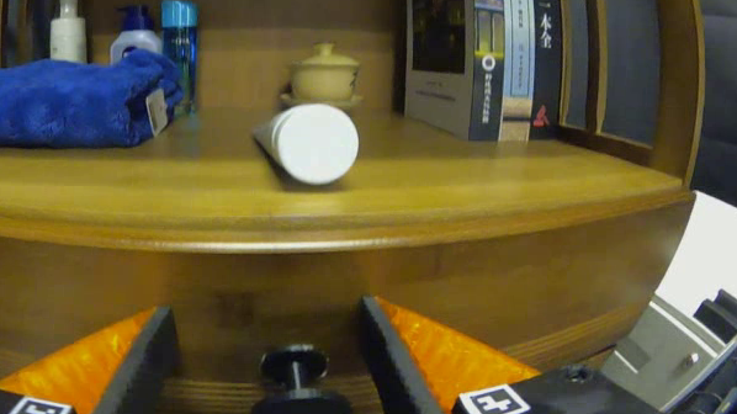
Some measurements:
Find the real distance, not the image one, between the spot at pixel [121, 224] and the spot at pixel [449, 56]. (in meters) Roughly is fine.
I get 0.33m.

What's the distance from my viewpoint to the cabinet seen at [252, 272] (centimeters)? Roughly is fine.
Roughly 15cm.

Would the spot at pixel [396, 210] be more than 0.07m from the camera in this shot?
yes

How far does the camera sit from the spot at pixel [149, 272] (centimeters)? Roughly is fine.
About 13cm from the camera.

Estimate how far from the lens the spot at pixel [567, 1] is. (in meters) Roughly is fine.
I'd say 0.31m.

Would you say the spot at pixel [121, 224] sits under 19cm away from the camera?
yes

